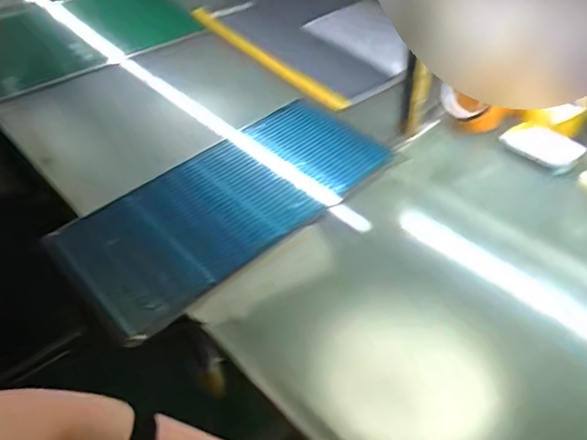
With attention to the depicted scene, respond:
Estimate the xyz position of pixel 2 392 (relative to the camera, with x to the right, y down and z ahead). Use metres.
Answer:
(-0.193, 0.115, 0.336)

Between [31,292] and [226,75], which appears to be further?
[226,75]

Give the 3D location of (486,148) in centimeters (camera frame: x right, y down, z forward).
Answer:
(32.6, -12.1, 85.2)

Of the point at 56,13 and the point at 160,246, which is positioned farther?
the point at 56,13

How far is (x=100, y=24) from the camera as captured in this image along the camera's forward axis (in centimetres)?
250.0

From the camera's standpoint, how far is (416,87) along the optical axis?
80.1cm

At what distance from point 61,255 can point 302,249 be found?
1.187ft

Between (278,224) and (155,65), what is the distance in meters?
0.781

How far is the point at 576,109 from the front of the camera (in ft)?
2.632

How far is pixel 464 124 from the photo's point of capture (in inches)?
34.16

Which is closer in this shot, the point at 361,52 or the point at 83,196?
the point at 83,196

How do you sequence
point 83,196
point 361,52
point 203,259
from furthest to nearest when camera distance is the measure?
1. point 361,52
2. point 83,196
3. point 203,259

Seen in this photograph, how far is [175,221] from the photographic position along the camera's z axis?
0.778m

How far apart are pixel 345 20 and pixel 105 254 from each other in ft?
3.179

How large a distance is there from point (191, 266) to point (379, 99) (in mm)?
529

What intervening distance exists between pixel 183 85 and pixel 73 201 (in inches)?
23.65

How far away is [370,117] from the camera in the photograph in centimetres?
102.8

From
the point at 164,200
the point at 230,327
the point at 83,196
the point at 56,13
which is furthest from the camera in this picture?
the point at 56,13

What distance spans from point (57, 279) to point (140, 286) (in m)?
0.539

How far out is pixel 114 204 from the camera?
81.7 centimetres

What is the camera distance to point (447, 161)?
0.858 meters

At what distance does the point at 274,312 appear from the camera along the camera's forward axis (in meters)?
0.688

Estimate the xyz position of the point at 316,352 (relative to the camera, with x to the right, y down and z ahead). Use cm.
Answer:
(3.4, 19.4, 73.9)
